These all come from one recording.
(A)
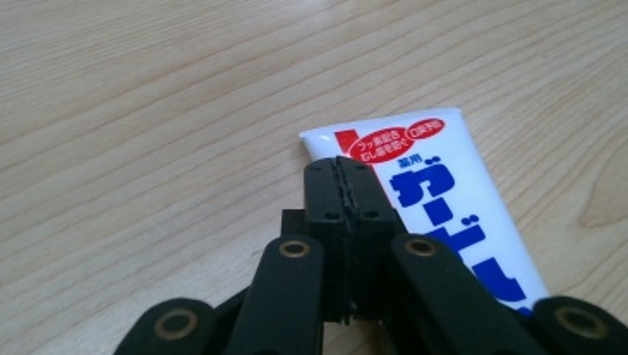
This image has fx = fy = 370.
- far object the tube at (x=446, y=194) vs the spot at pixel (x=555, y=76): The spot at pixel (x=555, y=76).
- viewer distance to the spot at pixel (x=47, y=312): 4.2 inches.
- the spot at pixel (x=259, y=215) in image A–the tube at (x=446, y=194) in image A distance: 2.5 inches.
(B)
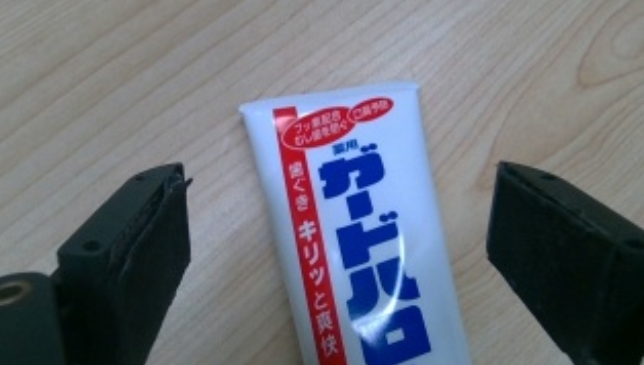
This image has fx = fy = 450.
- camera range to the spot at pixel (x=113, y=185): 5.7 inches.
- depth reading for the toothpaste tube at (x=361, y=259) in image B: 4.9 inches.
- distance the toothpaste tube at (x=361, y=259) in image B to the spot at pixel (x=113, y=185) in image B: 3.4 inches.
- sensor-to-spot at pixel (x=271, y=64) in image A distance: 5.9 inches.
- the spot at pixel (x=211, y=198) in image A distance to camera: 4.9 inches.
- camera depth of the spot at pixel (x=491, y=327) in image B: 5.7 inches.
